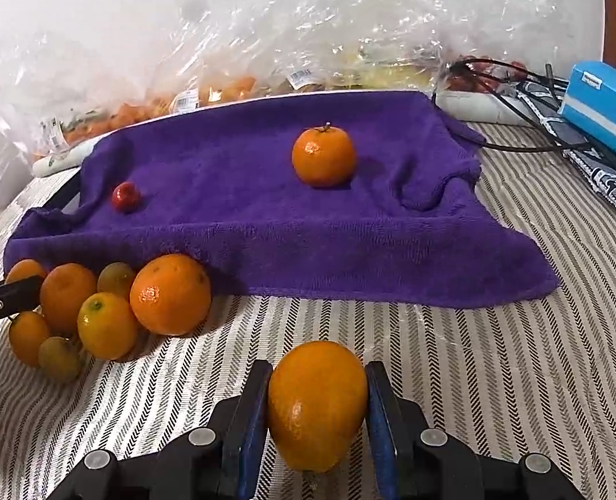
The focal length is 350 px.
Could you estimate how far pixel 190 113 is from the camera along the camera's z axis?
0.338 metres

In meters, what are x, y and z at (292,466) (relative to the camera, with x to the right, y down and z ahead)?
(-0.005, 0.065, 0.092)

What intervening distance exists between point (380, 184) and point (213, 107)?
0.690 feet

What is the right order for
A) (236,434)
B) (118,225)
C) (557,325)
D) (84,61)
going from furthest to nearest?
(84,61), (118,225), (557,325), (236,434)

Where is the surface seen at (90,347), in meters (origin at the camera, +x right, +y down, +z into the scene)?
(-0.108, 0.046, 0.145)

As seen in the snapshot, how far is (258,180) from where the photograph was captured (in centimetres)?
26.0

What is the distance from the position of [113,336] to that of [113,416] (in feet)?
0.127

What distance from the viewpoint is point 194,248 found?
0.558 ft

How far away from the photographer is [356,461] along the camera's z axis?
0.352 ft

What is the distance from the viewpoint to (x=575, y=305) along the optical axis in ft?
0.454

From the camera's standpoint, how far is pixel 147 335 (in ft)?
0.555

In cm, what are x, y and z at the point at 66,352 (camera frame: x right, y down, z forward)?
(-12.7, 5.0, 14.6)

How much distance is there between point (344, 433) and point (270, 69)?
1.382ft

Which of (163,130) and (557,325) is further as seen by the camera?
(163,130)

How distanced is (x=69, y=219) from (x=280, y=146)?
200mm

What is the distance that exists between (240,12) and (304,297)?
0.404m

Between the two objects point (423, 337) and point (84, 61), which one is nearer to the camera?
point (423, 337)

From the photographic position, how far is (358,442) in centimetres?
11.2

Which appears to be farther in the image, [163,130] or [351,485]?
[163,130]

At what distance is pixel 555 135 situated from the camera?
0.796 feet

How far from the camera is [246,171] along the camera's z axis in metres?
0.275

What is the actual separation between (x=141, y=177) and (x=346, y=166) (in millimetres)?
209

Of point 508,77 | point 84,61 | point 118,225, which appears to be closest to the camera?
point 118,225
